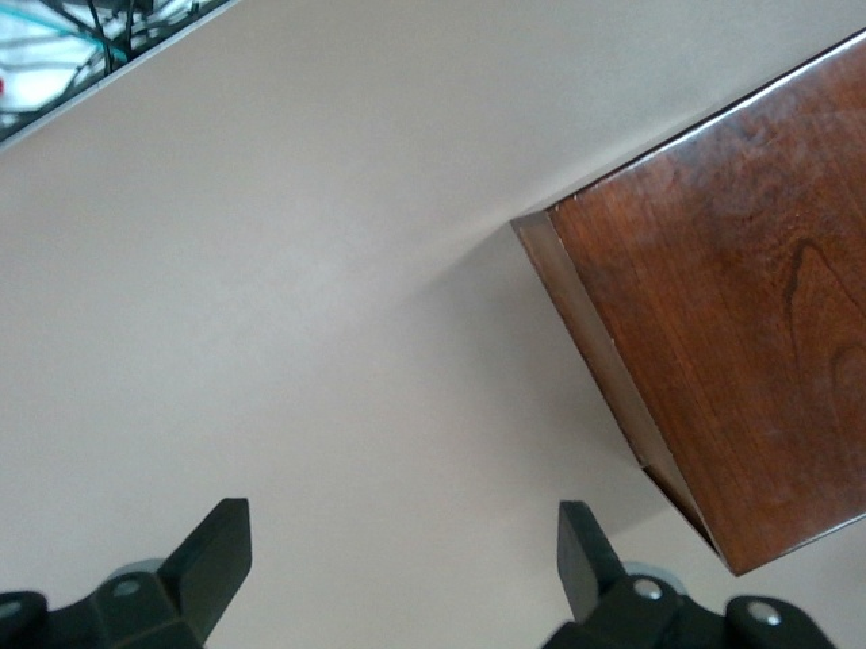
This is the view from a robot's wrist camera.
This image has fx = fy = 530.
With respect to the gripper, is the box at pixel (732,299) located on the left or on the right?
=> It's right for the box at pixel (732,299).
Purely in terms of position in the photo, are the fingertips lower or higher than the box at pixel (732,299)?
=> The fingertips are lower in the photo.
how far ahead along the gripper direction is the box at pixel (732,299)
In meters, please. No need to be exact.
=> The box at pixel (732,299) is 0.24 m ahead.
